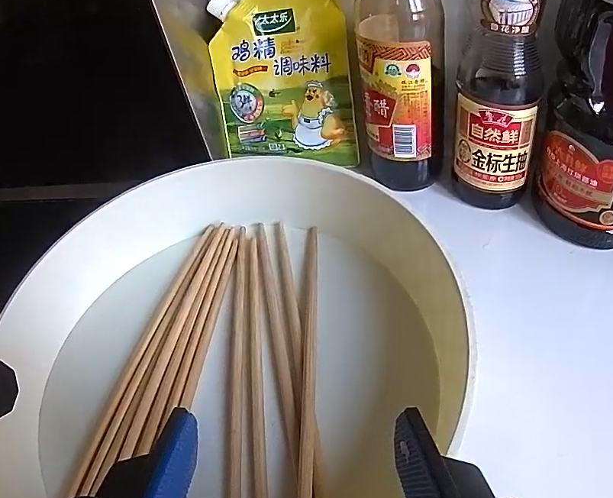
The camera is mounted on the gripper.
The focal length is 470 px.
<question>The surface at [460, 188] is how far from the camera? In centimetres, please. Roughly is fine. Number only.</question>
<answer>37</answer>
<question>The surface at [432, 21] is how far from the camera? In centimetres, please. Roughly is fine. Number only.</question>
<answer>29</answer>
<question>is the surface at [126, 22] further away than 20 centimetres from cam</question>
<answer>Yes.</answer>
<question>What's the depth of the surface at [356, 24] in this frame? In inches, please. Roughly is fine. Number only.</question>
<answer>12</answer>
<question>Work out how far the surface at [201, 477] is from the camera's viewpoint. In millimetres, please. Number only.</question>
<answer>228</answer>
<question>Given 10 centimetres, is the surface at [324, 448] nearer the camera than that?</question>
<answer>No.</answer>
